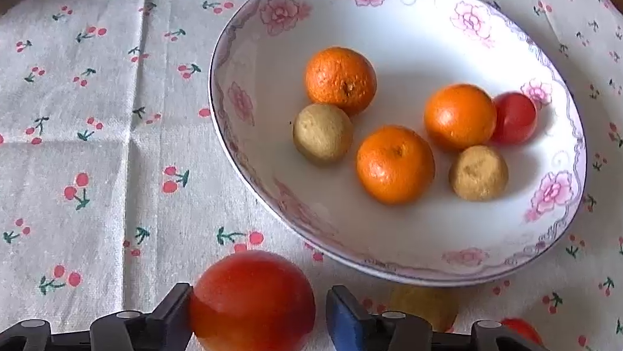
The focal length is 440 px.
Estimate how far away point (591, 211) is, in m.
0.194
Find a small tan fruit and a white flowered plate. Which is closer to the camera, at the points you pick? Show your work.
Small tan fruit: pixel (322, 132), depth ≈ 17.7 cm
White flowered plate: pixel (426, 36), depth ≈ 23.2 cm
Compare the depths: 17.7 < 23.2
Closer to the camera: small tan fruit
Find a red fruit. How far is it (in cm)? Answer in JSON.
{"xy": [517, 116], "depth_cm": 18.3}
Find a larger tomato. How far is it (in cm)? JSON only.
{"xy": [253, 310], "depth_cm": 12.4}
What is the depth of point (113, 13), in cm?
25.1
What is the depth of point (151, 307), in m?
0.167
